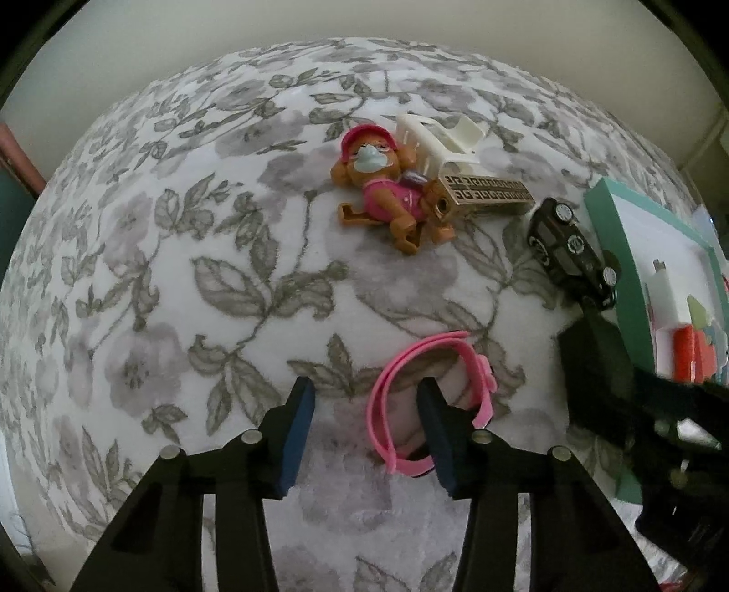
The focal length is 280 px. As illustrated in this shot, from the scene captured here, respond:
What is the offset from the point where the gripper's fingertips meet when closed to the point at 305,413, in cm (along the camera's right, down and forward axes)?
(-2.3, 0.5, -2.6)

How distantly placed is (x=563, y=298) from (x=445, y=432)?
0.389 ft

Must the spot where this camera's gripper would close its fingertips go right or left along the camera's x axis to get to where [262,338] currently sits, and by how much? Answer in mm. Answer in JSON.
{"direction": "left", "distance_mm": 50}

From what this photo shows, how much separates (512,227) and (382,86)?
18.5 centimetres

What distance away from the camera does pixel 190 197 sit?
162 millimetres

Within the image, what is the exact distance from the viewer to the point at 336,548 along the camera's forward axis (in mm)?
100

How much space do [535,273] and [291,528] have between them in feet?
0.626

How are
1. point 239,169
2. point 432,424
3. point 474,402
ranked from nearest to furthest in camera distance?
point 432,424, point 474,402, point 239,169

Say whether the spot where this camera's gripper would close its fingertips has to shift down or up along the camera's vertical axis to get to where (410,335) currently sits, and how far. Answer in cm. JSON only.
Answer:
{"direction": "up", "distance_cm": 2.4}

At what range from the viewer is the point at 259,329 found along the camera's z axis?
0.439 feet

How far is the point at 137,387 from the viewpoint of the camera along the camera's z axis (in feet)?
0.402

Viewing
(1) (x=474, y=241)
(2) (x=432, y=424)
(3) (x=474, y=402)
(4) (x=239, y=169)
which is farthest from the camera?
(4) (x=239, y=169)

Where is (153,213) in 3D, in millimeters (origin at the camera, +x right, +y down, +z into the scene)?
(-161, -76, 160)

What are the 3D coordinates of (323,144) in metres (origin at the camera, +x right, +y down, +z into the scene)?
(-0.029, -0.122, 0.174)

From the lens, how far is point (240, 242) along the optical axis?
0.149 metres

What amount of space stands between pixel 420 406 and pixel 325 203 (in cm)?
12.3

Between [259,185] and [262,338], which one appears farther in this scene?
[259,185]

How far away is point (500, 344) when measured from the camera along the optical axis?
130 millimetres

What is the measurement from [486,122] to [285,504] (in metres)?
0.305

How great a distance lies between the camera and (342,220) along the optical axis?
0.462ft

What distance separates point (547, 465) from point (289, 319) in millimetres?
126

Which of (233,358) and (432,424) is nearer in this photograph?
(432,424)

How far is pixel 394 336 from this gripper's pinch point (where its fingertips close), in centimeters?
2.8

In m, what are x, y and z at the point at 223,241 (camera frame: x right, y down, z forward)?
(-0.084, -0.043, 0.150)

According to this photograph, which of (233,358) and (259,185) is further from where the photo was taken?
(259,185)

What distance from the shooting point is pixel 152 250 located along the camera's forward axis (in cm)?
15.0

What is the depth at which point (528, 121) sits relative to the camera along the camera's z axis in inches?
7.50
